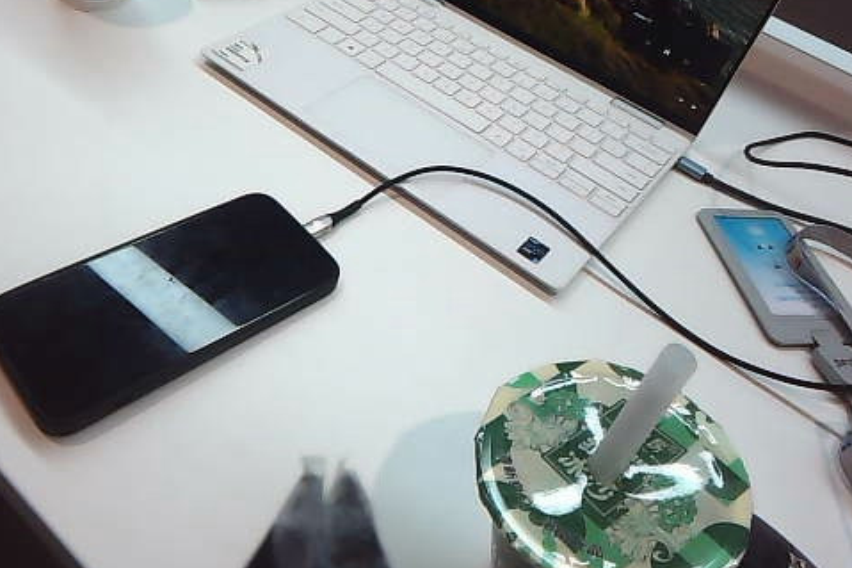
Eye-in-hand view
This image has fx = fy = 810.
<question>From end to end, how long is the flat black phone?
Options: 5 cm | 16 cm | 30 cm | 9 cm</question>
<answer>16 cm</answer>
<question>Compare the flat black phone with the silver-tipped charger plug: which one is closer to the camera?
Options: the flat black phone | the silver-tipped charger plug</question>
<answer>the flat black phone</answer>
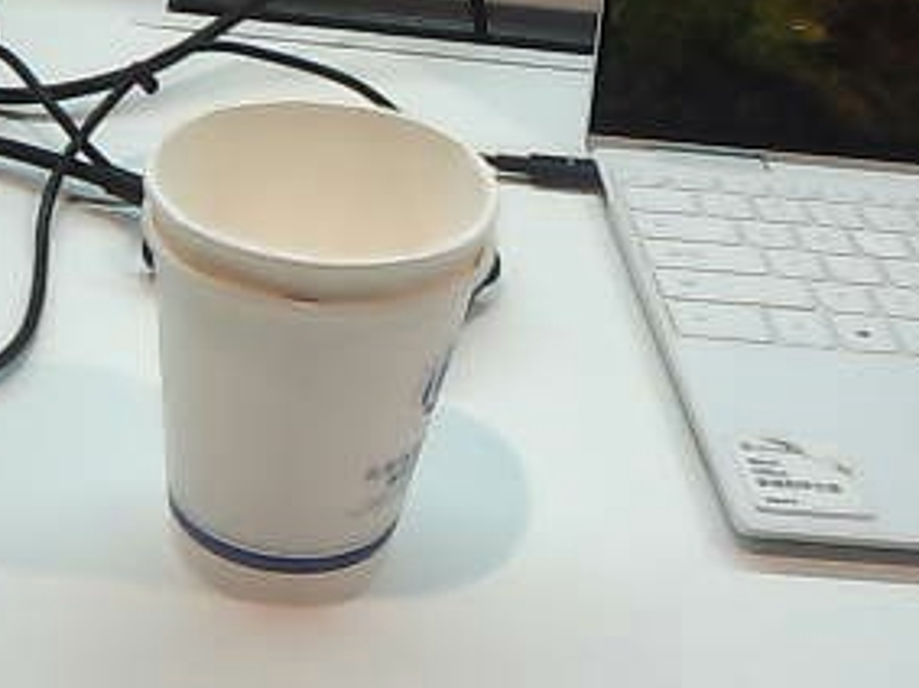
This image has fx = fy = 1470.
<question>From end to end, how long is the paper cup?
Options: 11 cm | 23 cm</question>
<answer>11 cm</answer>
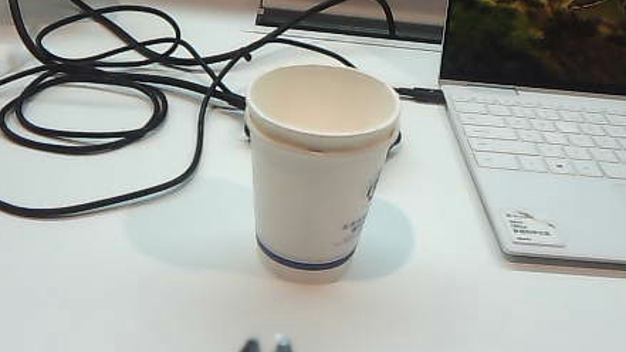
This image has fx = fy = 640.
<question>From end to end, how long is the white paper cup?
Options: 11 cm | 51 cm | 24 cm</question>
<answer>11 cm</answer>
